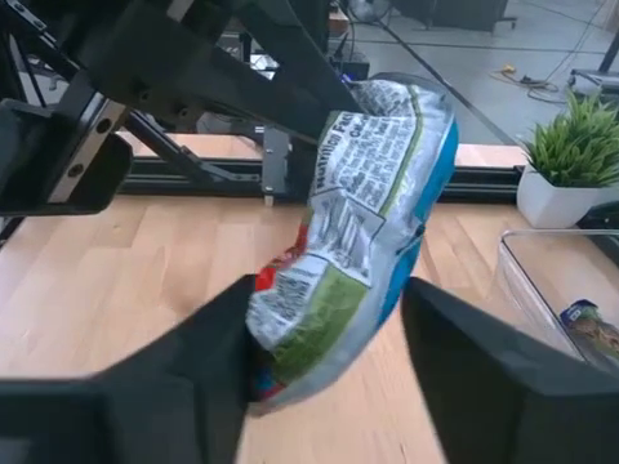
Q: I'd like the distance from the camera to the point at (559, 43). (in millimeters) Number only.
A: 4310
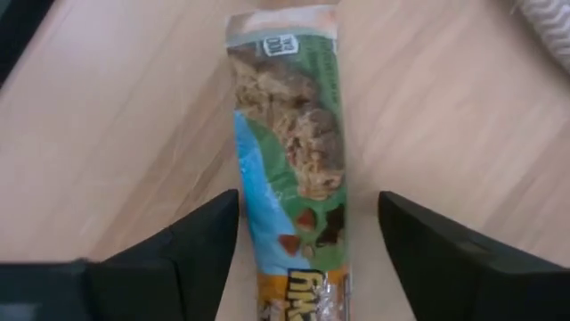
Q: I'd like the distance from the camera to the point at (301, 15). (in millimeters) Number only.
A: 94
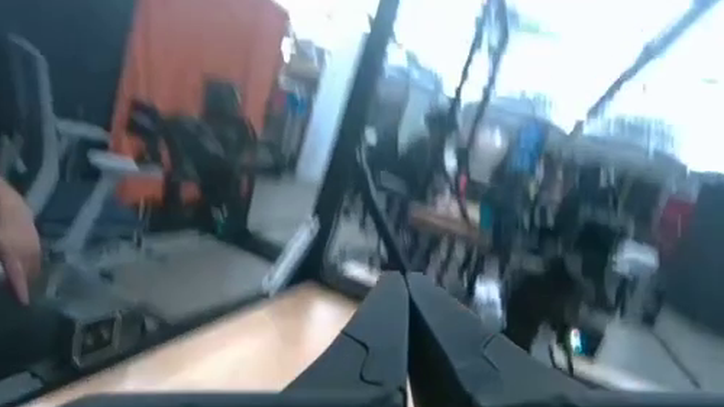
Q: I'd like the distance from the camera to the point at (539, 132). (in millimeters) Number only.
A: 2907
